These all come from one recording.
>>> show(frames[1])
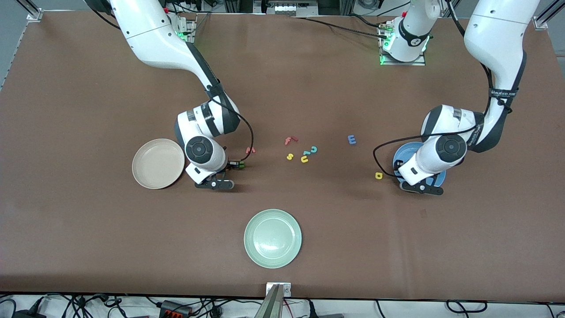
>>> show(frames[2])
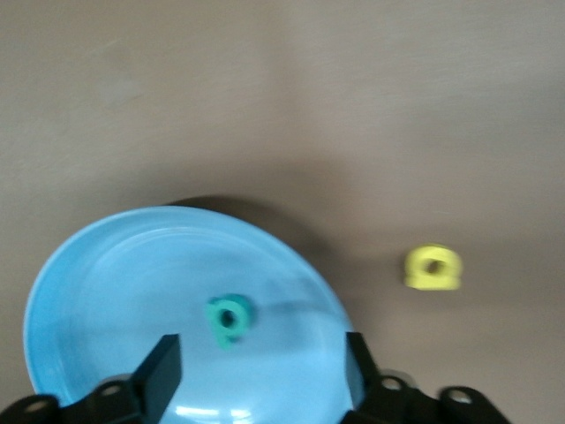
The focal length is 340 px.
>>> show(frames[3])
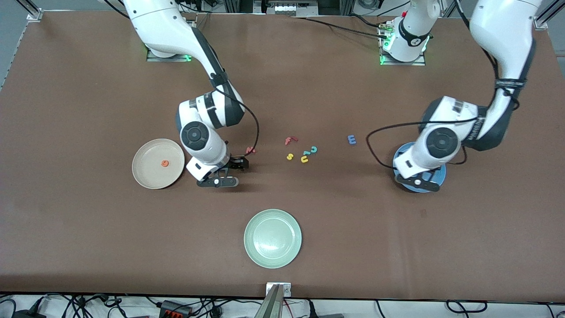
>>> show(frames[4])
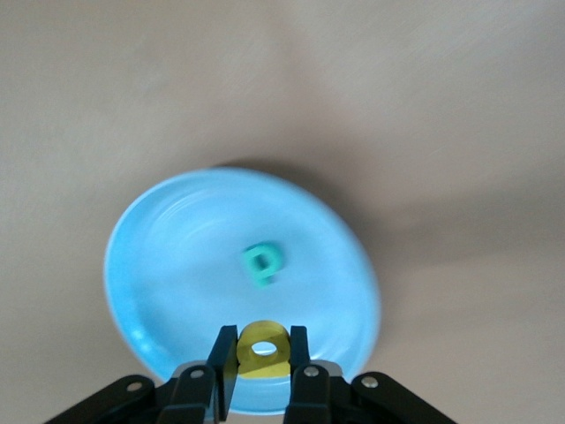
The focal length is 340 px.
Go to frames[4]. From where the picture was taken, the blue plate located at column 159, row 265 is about 10 inches away.
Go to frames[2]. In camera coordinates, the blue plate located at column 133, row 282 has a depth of 8 inches.
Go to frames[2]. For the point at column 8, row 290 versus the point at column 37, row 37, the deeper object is the point at column 8, row 290.
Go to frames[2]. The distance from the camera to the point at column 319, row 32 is 7 inches.
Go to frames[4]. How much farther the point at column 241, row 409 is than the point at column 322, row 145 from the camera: 2 inches.
